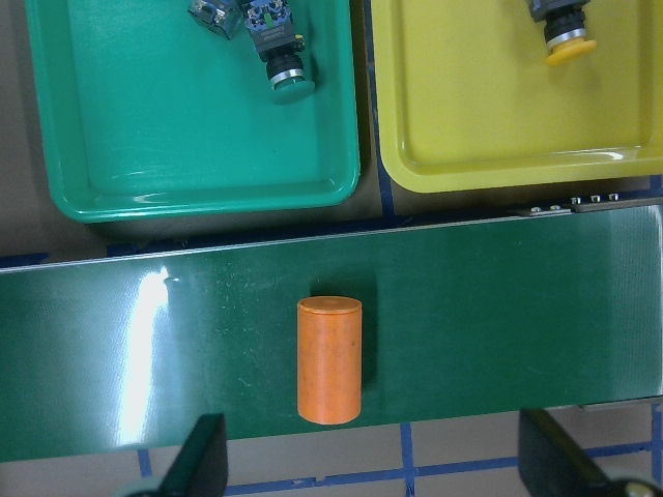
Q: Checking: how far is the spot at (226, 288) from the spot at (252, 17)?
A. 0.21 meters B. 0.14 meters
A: A
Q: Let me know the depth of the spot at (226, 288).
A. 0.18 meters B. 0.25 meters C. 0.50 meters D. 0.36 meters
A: D
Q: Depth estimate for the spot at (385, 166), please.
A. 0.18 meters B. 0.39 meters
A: B
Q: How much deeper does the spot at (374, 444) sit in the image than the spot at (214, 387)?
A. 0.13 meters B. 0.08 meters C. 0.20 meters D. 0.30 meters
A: B
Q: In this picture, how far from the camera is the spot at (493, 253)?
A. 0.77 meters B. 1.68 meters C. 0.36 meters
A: C
